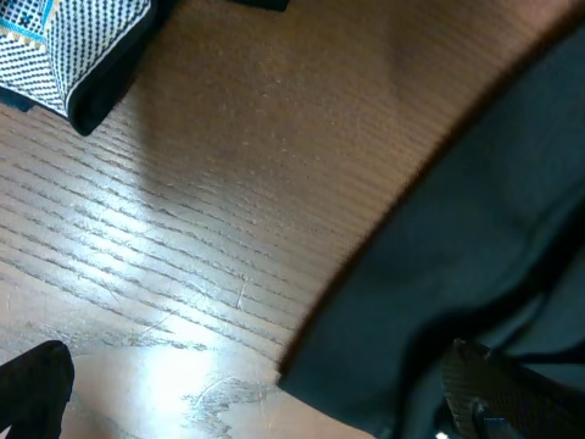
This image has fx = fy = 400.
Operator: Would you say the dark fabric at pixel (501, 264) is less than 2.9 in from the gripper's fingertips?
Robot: No.
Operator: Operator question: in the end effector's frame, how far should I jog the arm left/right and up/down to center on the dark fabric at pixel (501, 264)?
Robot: 4.4 in to the right, 1.0 in down.
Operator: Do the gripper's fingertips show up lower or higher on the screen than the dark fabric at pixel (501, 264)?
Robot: Lower.
